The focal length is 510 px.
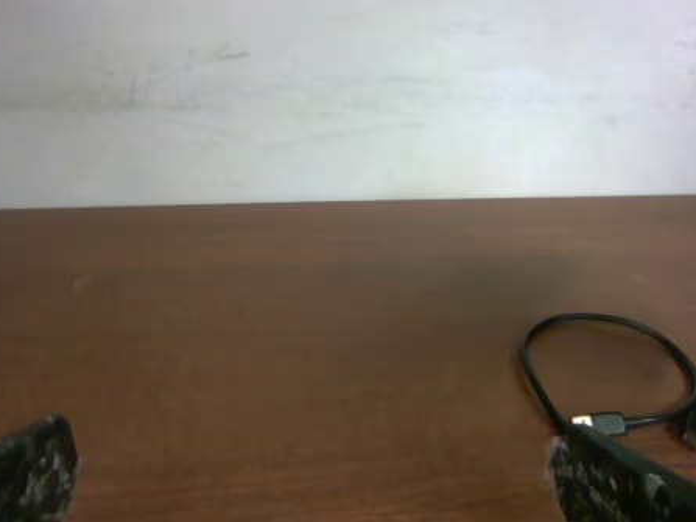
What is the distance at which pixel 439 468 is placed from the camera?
0.960ft

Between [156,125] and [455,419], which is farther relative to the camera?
[156,125]

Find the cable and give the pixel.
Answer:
(606, 334)

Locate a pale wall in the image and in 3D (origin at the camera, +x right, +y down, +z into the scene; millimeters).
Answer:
(296, 81), at (-57, -197, 558)

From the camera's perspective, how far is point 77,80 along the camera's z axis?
530 mm

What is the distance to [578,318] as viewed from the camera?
1.400 feet

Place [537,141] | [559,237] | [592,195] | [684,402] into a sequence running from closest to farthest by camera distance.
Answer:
[684,402]
[559,237]
[537,141]
[592,195]

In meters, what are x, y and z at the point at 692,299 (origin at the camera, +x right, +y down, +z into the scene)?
(0.306, 0.035, 0.459)

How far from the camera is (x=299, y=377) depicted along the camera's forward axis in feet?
1.158

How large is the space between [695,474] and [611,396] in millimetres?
65

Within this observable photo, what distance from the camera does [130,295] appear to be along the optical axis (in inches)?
17.10

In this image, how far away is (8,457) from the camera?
73 mm

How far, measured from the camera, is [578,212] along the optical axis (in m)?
0.622

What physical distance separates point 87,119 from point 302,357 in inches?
15.24

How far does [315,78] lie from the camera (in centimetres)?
55.9

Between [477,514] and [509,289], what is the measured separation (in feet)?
0.782

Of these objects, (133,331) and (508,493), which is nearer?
(508,493)

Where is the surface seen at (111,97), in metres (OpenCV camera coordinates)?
(-0.259, -0.179, 0.542)

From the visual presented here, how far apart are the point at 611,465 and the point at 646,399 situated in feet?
1.040
